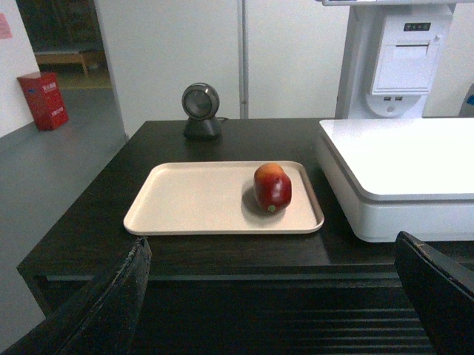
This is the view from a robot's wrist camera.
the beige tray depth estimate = 20.4 in
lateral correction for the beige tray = left
